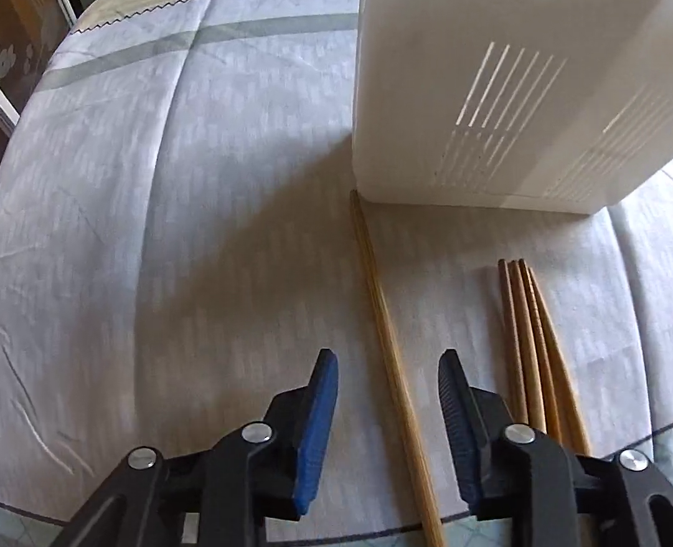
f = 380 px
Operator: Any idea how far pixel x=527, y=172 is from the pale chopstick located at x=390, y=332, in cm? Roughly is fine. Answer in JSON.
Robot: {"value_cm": 8}
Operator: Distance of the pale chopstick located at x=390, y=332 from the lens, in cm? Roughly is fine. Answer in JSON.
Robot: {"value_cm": 15}
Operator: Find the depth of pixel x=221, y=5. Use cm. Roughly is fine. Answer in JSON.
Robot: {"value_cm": 22}
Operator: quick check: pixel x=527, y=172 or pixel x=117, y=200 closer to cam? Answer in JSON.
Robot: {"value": "pixel x=527, y=172"}
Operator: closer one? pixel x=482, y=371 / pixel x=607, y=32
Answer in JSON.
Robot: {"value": "pixel x=607, y=32"}
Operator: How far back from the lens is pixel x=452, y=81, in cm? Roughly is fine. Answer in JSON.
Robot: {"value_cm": 9}
